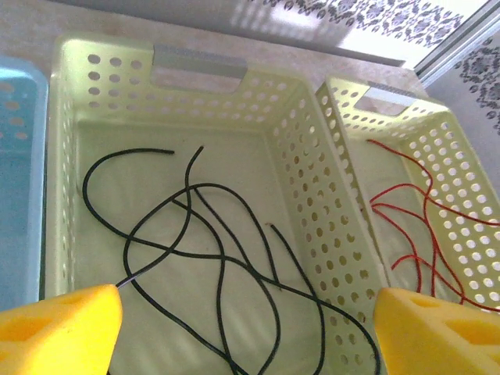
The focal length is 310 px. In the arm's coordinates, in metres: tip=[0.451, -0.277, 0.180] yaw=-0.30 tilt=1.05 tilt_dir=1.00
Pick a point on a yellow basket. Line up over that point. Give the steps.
Yellow basket: pixel (426, 132)
Where the gripper would land: (149, 340)
Gap right in the picture: about 0.314 m
Gap up in the picture: about 0.264 m
Picture right, in the arm's axes = (cos(yaw), sin(yaw)) = (cos(-0.30), sin(-0.30)) = (0.955, -0.296)
Picture up, in the arm's axes = (-sin(yaw), cos(yaw)) = (0.296, 0.955)
Move = gap right * picture right + gap up * picture up = 0.314 * (0.955, -0.296) + 0.264 * (0.296, 0.955) = (0.378, 0.159) m
Target = tip + move = (0.451, -0.277) + (0.378, 0.159) = (0.829, -0.118) m
Distance to move = sqrt(0.378^2 + 0.159^2) = 0.410 m
Lined up already (within 0.02 m)? 0.410 >= 0.02, so no
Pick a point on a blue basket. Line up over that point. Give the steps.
Blue basket: pixel (23, 85)
Where the gripper would land: (149, 340)
Gap right in the picture: about -0.110 m
Gap up in the picture: about 0.128 m
Picture right, in the arm's axes = (cos(yaw), sin(yaw)) = (cos(-0.30), sin(-0.30)) = (0.955, -0.296)
Picture up, in the arm's axes = (-sin(yaw), cos(yaw)) = (0.296, 0.955)
Move = gap right * picture right + gap up * picture up = -0.110 * (0.955, -0.296) + 0.128 * (0.296, 0.955) = (-0.067, 0.155) m
Target = tip + move = (0.451, -0.277) + (-0.067, 0.155) = (0.384, -0.122) m
Distance to move = sqrt((-0.067)^2 + 0.155^2) = 0.169 m
Lined up already (within 0.02 m)? 0.169 >= 0.02, so no
